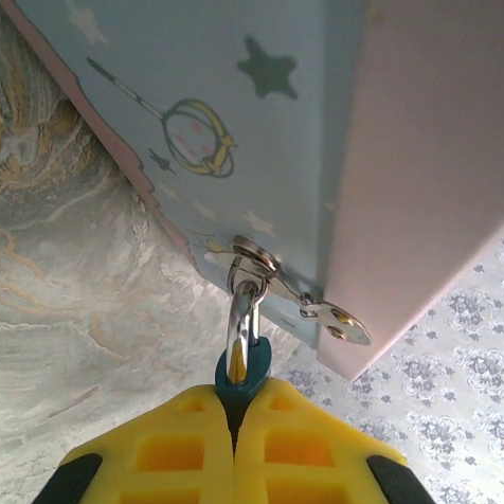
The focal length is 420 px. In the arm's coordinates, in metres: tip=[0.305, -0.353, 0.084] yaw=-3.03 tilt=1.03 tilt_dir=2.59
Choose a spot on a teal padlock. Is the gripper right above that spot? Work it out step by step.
Teal padlock: at (241, 374)
Spot straight below the gripper: (44, 259)
Gap right in the image ≈ 0.005 m
Gap up in the image ≈ 0.012 m, ignoring height (the point only appears below the landing spot because of the viewpoint)
Image right, in the arm's axes = (cos(yaw), sin(yaw)) = (cos(-3.03), sin(-3.03)) = (-0.994, -0.111)
Image up, in the arm's axes = (-sin(yaw), cos(yaw)) = (0.111, -0.994)
Move = gap right × image right + gap up × image up = 0.005 × (-0.994, -0.111) + 0.012 × (0.111, -0.994) = (-0.004, -0.012) m
New position = tip + move = (0.305, -0.353) + (-0.004, -0.012) = (0.301, -0.365) m
Length of the move = √((-0.004)² + (-0.012)²) = 0.013 m
Lined up (within 0.02 m)? 0.013 < 0.02, so yes
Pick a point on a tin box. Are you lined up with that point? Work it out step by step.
Tin box: at (232, 117)
Spot straight below the gripper: (44, 259)
Gap right in the image ≈ 0.021 m
Gap up in the image ≈ 0.059 m
Image right, in the arm's axes = (cos(yaw), sin(yaw)) = (cos(-3.03), sin(-3.03)) = (-0.994, -0.111)
Image up, in the arm's axes = (-sin(yaw), cos(yaw)) = (0.111, -0.994)
Move = gap right × image right + gap up × image up = 0.021 × (-0.994, -0.111) + 0.059 × (0.111, -0.994) = (-0.014, -0.061) m
New position = tip + move = (0.305, -0.353) + (-0.014, -0.061) = (0.291, -0.414) m
Length of the move = √((-0.014)² + (-0.061)²) = 0.063 m
Lined up (within 0.02 m)? 0.063 ≥ 0.02, so no
